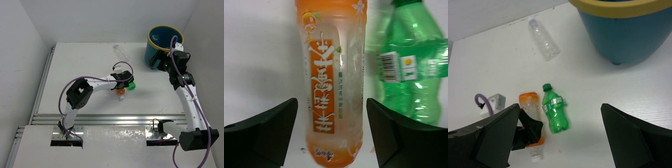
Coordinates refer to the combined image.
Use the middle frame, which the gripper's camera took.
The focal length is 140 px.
From where the picture was taken, the orange bottle located at <334, 88> is about 11.9 centimetres away.
The left/right gap between the gripper fingers and the orange bottle located at <334, 88> measures 0.4 centimetres right.
